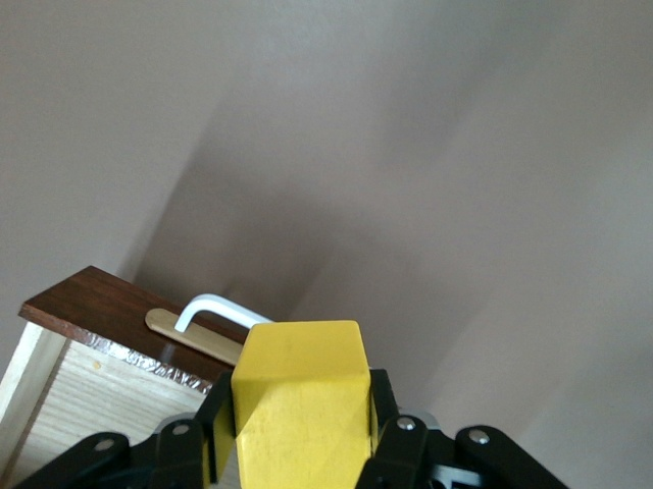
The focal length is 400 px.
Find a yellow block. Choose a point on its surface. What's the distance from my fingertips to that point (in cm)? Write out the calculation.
Where the fingertips would meet: pixel (303, 389), depth ≈ 16.4 cm
Yellow block: pixel (300, 381), depth ≈ 13.6 cm
Forward = object depth − fingertip depth = 13.6 − 16.4 = -2.8 cm
Right of the fingertips ≈ 0.1 cm
Down from the fingertips ≈ -1.3 cm
Straight-line distance = √(forward² + right² + down²) = √((-2.8)² + 0.1² + (-1.3)²) = 3.1 cm
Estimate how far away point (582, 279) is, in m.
0.446
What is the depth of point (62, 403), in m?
0.304
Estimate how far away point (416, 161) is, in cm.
39.3
